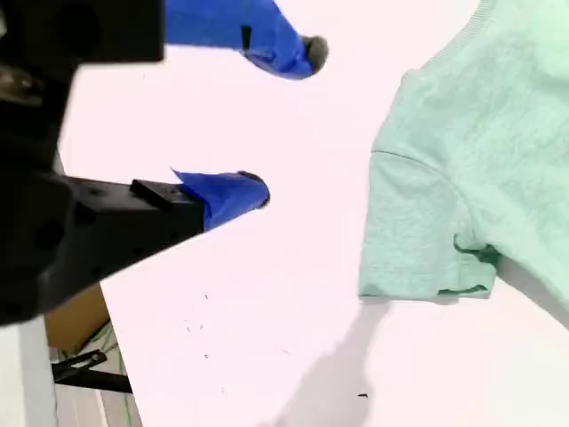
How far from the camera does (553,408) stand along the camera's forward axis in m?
0.123

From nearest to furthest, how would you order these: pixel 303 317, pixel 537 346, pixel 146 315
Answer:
pixel 537 346 < pixel 303 317 < pixel 146 315

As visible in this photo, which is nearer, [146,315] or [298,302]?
[298,302]

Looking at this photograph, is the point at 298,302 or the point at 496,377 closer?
the point at 496,377

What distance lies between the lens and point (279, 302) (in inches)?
8.39

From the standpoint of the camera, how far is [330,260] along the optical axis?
0.653ft

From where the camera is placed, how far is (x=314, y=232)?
211mm

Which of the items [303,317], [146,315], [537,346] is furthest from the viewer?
[146,315]

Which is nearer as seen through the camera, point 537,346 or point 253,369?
point 537,346

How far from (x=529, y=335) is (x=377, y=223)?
0.080m

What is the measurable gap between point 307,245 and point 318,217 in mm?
19

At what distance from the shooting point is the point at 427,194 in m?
0.169

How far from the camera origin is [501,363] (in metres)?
0.136

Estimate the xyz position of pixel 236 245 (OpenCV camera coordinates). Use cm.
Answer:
(-3.6, 2.0, 24.9)

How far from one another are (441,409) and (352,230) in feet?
0.304

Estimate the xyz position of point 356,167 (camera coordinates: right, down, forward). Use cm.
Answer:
(4.0, -2.9, 20.3)

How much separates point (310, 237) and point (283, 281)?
32mm

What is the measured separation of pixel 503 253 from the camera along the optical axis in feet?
0.470

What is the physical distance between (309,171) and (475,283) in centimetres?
11.6

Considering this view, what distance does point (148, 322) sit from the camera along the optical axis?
28.6 cm

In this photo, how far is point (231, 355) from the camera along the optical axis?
226mm

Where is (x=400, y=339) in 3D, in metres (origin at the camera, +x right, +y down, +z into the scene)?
(0.053, 0.056, 0.163)

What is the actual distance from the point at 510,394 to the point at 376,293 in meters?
0.066
